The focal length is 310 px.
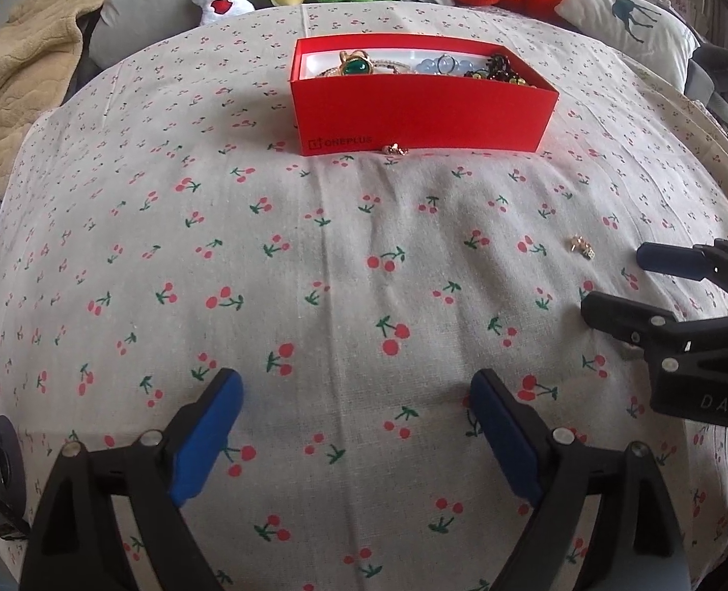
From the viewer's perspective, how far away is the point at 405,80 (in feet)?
0.480

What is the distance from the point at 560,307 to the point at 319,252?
0.385 ft

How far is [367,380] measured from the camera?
0.370ft

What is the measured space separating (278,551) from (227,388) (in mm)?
61

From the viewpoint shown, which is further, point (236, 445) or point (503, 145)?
point (503, 145)

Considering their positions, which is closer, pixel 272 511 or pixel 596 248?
pixel 272 511

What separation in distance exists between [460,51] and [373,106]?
0.127 m

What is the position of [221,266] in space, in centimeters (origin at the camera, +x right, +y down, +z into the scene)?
(-6.8, -1.4, 13.8)

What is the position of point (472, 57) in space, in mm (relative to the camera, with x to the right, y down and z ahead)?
(93, -198, 195)

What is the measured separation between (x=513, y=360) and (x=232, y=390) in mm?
109

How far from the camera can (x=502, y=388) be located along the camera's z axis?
3.65 inches

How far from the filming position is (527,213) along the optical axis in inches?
6.19

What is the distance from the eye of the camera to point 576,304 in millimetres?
128

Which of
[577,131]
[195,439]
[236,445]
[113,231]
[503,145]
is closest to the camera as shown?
[195,439]

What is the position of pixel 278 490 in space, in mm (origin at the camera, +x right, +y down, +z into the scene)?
(-29, 67, 89)

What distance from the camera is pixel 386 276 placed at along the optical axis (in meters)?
0.139

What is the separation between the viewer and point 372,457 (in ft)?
0.317

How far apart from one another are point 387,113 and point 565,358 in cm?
16.4

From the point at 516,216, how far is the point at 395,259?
76mm

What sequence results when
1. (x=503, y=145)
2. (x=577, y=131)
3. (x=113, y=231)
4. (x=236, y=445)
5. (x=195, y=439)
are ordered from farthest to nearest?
1. (x=577, y=131)
2. (x=503, y=145)
3. (x=113, y=231)
4. (x=236, y=445)
5. (x=195, y=439)

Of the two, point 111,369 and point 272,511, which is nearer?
point 272,511

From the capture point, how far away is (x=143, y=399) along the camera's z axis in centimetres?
10.6

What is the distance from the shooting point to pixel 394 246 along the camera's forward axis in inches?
5.79
